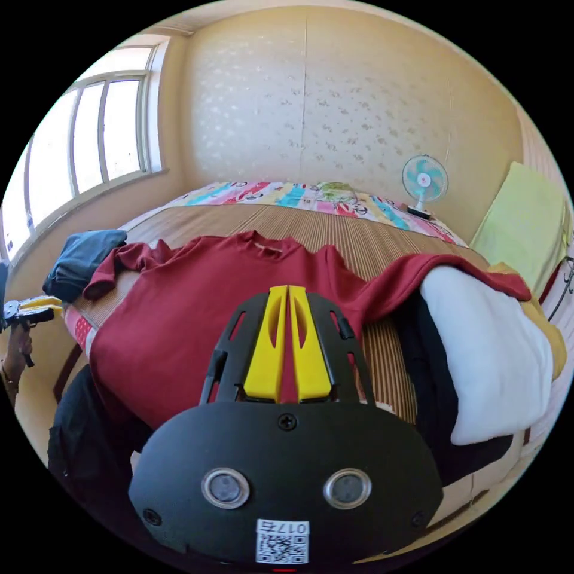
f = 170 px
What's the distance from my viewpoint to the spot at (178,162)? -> Looks like 136.6 centimetres.
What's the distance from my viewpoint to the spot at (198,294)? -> Looks like 34.2 centimetres.
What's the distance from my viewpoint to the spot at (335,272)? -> Looks like 37.0 centimetres.
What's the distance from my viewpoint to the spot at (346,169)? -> Looks like 126.2 centimetres.
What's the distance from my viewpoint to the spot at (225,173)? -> Looks like 149.5 centimetres.
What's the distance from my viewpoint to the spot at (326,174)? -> Looks like 133.7 centimetres.
